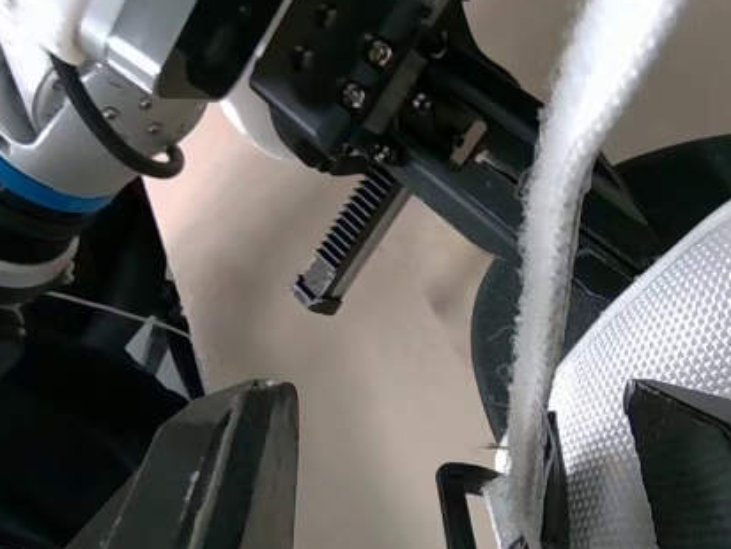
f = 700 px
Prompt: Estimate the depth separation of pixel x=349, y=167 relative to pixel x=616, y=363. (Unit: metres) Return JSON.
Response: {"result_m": 0.059}

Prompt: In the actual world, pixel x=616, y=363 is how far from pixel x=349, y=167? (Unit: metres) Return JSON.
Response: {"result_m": 0.086}

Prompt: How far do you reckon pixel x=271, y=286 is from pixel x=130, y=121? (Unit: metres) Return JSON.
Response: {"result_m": 0.074}

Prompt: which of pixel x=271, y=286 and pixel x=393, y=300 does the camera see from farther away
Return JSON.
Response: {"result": "pixel x=271, y=286"}

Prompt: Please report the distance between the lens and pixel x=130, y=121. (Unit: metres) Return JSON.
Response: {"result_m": 0.215}

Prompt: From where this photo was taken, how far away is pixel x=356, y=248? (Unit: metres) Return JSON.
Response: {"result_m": 0.183}

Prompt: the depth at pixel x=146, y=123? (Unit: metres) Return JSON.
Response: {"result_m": 0.219}

